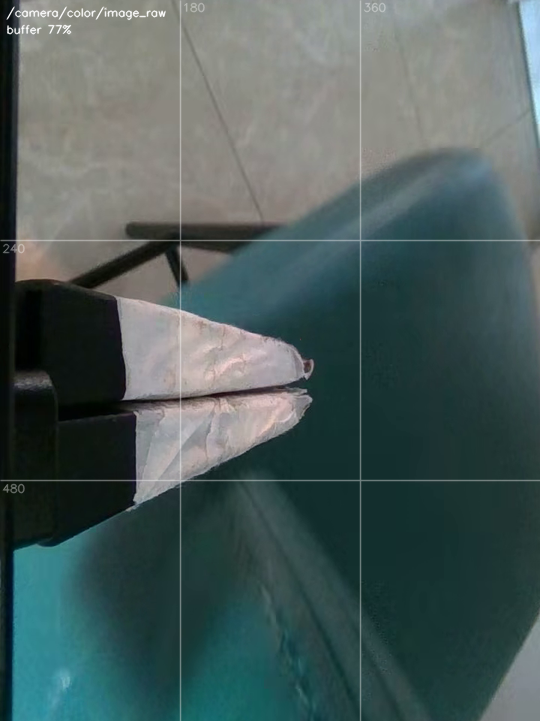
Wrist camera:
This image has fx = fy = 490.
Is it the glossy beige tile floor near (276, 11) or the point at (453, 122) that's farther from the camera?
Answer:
point at (453, 122)
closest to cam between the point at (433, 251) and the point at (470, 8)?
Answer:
point at (433, 251)
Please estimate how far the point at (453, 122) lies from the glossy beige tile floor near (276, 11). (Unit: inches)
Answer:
27.0
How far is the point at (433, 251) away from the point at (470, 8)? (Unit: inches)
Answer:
58.9
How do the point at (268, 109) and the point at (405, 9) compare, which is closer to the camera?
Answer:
point at (268, 109)
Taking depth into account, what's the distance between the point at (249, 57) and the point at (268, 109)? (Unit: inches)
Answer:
3.9
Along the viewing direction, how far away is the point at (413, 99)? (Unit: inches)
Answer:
48.7
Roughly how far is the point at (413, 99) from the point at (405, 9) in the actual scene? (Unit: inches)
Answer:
8.1
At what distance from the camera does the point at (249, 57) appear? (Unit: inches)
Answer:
35.2
